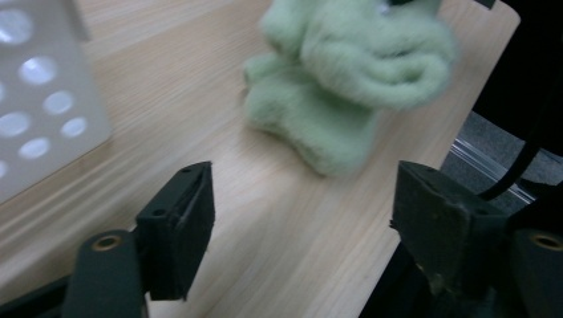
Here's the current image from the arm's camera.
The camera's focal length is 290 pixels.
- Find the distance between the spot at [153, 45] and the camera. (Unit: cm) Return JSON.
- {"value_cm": 17.8}
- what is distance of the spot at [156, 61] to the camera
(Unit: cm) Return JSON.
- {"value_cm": 17.2}
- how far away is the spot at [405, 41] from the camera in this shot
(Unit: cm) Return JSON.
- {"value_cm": 11.7}
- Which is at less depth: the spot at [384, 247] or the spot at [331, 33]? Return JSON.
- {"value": "spot at [331, 33]"}
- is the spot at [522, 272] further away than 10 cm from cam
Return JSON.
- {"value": false}
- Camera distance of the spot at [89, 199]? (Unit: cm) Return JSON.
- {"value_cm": 12.2}
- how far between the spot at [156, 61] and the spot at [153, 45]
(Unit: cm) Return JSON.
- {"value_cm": 1.4}
